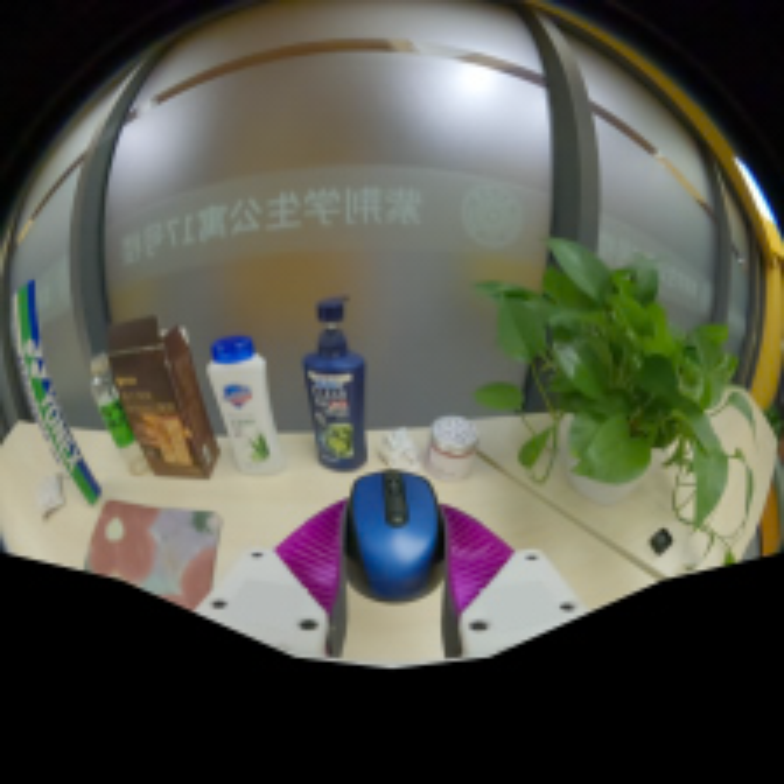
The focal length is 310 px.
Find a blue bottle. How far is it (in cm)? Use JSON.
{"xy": [334, 376], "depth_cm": 35.8}
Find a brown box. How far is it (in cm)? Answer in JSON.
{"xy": [152, 372], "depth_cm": 29.7}
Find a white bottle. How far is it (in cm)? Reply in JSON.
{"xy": [239, 372], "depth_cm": 33.6}
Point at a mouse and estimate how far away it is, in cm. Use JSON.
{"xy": [393, 519], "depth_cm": 11.4}
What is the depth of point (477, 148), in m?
0.389
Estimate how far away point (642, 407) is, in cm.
24.9
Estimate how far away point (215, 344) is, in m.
0.326
